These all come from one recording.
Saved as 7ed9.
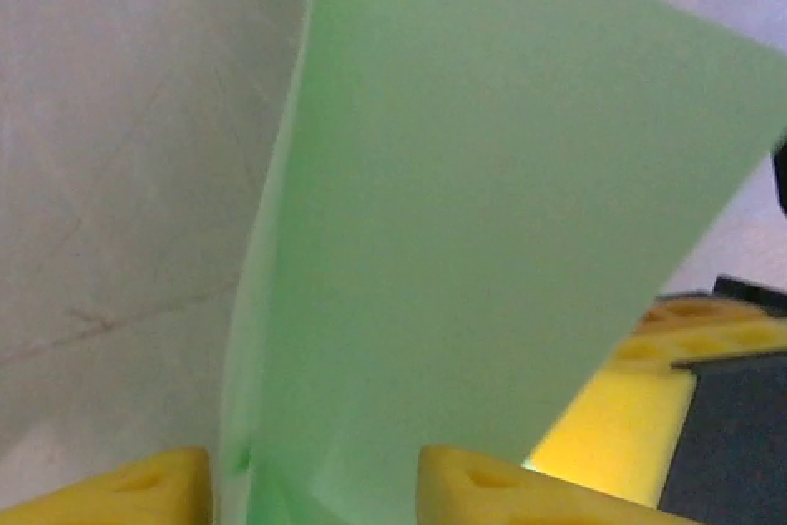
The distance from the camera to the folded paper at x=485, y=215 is 114 millimetres.
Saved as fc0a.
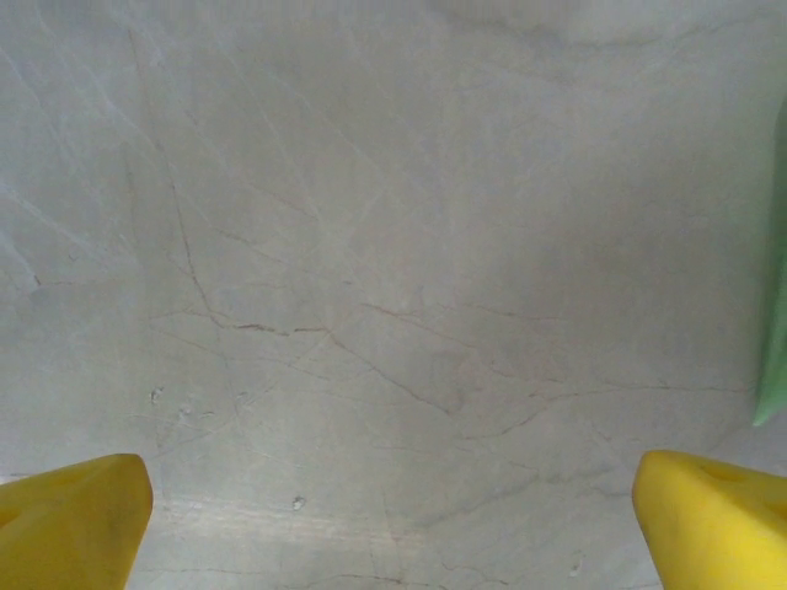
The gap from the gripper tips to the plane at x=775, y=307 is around 255 millimetres.
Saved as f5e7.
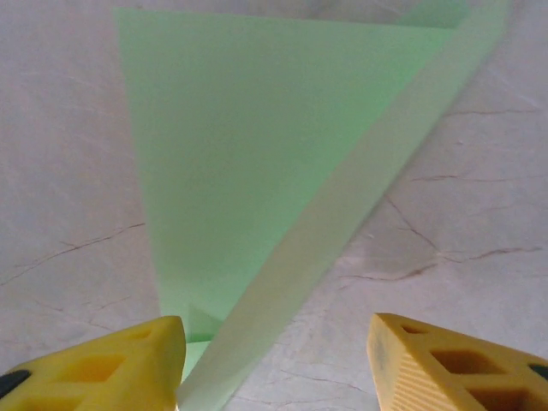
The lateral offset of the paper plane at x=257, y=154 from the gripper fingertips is 5 millimetres to the left.
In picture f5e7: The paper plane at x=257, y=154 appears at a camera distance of 98 millimetres.
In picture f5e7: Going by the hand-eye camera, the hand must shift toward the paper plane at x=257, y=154 up.
